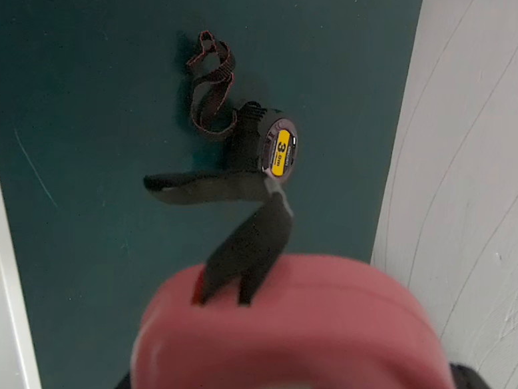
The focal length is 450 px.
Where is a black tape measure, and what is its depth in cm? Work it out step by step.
Location: (258, 134)
Edge pixels: (187, 61), (287, 177)
Size in pixels = √((287 − 187)² + (177 − 61)²) = 153 px
Actual size ≈ 10.9 cm
Depth = focal length × actual size ÷ size in pixels = 450 × 10.9 ÷ 153 = 32.1 cm
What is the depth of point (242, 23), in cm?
33.8
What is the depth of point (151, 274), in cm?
29.5
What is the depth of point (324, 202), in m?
0.474
